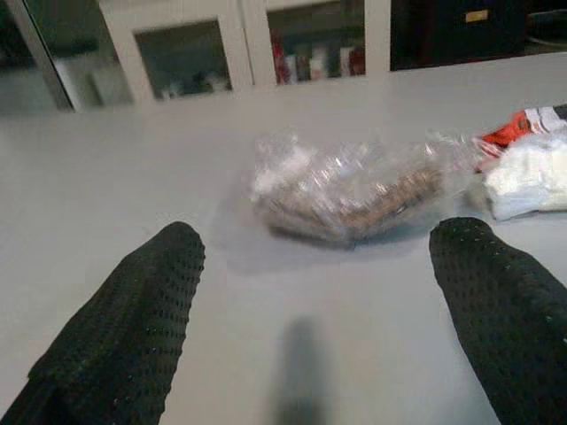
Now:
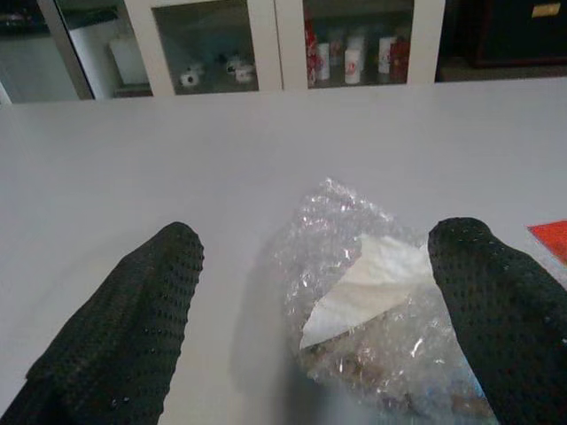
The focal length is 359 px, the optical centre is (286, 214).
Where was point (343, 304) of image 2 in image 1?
[284, 170]
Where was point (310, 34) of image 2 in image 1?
[277, 48]
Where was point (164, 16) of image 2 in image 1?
[145, 39]
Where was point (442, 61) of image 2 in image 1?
[395, 61]
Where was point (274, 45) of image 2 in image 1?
[245, 59]
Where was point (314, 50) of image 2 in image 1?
[281, 61]
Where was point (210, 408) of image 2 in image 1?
hidden
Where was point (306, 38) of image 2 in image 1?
[273, 51]
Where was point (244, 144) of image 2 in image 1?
[221, 126]
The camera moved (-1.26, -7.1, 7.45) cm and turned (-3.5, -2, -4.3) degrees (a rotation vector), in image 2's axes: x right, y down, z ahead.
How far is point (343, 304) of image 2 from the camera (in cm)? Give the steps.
In image 1: (284, 170)
Lens distortion: small
Corrected for the turn = (284, 170) rotated by (3.5, 2, 4.3) degrees = (301, 148)
Disparity in y = 148 - 304 = -156 px
Pixels from centre = 148 - 214 = -66 px
Depth = (focal length × move down - pixels from centre × move ahead) / disparity = (359 × (-7.1) - (-66) × 7.45) / (-156) = (-2548.9 - (-491.7)) / (-156) = -2057.2 / (-156) = 13.2 cm
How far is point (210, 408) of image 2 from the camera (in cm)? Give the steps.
In image 1: hidden, so can't triangulate
Depth by eye ≈ 14.6 cm
